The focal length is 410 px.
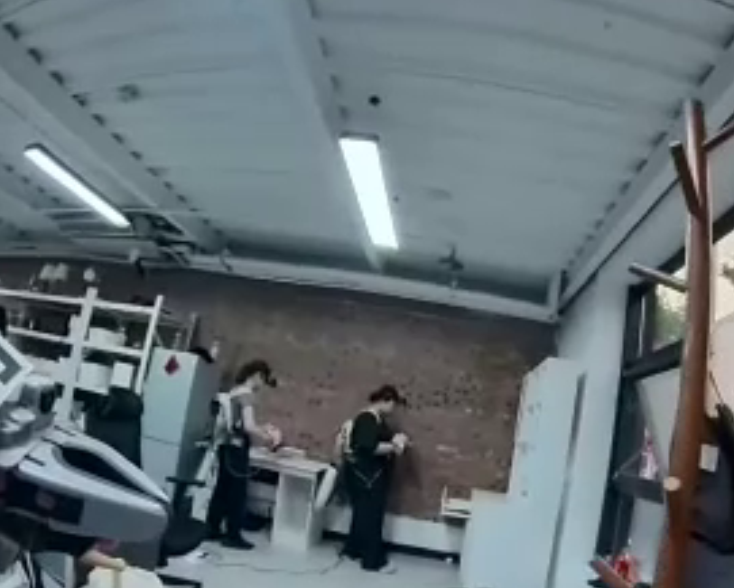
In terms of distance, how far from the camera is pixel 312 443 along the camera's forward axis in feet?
12.605

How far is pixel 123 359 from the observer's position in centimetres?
411.8

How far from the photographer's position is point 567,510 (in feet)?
7.663

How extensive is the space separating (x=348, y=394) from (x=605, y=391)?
2380 mm

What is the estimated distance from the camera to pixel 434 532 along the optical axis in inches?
127.87

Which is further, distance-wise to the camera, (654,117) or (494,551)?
(494,551)

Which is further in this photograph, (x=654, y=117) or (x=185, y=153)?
(x=185, y=153)

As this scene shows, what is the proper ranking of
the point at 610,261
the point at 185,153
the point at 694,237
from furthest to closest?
1. the point at 185,153
2. the point at 610,261
3. the point at 694,237

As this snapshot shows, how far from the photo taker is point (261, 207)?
152.23 inches

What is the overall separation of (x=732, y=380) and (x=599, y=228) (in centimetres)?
162.2

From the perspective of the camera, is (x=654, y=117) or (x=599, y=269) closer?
(x=654, y=117)

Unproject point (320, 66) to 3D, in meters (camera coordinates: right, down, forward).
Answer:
(-0.267, -1.156, 2.112)

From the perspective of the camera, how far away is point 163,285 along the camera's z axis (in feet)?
15.474

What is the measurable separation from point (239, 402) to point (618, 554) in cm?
316.0

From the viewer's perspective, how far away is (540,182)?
2.575 meters

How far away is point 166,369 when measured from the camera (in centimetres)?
389.7

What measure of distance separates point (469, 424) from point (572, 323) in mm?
1332

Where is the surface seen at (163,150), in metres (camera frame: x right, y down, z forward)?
(-1.586, -1.140, 3.250)

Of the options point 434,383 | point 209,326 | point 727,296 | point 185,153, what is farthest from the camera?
point 209,326

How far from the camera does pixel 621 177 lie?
2224 millimetres

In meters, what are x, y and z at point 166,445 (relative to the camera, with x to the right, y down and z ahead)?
(-1.912, 1.297, 3.624)

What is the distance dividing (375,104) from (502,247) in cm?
172.9

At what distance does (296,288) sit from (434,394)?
5.906ft
